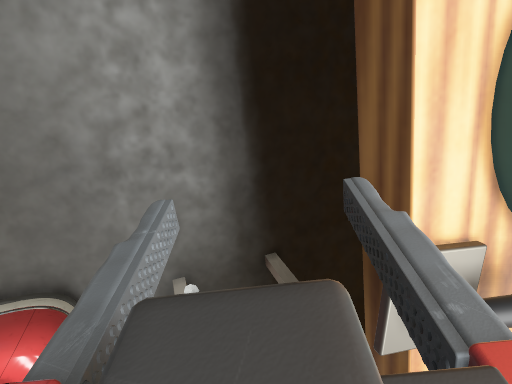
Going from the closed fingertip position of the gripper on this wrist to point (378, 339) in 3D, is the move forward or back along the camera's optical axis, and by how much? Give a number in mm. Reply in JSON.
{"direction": "forward", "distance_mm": 31}

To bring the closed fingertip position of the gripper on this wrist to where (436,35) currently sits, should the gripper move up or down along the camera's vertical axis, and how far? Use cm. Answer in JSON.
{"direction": "up", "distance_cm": 8.0}

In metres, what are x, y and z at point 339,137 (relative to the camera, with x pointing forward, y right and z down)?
(1.035, 0.248, -0.162)

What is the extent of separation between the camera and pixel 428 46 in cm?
16.4

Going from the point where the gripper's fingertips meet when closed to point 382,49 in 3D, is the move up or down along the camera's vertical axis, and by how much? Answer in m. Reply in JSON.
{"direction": "up", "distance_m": 0.081}

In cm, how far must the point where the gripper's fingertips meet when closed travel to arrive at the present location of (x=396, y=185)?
8.2

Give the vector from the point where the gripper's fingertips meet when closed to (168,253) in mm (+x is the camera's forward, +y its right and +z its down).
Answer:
(-20, -39, 20)

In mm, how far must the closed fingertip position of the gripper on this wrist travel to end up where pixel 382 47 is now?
105

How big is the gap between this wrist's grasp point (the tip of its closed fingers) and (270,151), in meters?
0.823

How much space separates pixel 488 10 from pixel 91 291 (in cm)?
21.0

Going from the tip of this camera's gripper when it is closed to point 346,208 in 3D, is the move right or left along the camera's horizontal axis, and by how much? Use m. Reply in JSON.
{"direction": "right", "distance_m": 0.040}

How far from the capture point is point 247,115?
3.068ft

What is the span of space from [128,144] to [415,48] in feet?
2.645

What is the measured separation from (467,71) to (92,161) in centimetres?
84.5

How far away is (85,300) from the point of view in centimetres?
10.3

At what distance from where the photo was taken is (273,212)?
1036 mm

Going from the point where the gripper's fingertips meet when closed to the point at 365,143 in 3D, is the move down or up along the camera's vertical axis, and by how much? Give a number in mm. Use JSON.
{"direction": "up", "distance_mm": 36}

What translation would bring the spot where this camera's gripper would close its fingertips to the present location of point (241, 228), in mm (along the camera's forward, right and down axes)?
(850, -44, 101)

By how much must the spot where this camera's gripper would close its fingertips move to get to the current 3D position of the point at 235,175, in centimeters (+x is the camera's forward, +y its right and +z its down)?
(80.1, -5.8, -5.2)

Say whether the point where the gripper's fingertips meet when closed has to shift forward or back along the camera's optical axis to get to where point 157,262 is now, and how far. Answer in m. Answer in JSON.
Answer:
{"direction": "back", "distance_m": 0.033}
